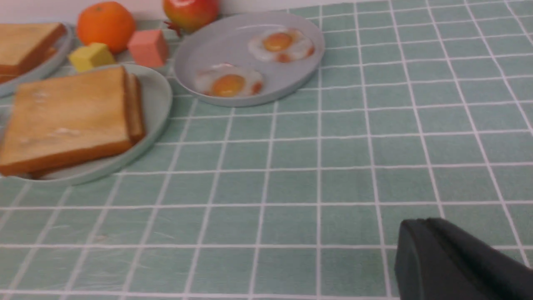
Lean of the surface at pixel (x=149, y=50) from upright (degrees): 1
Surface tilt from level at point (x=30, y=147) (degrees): 12
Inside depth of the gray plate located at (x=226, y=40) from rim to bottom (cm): 1.6
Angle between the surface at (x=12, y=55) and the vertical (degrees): 85
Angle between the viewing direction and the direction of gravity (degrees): 45
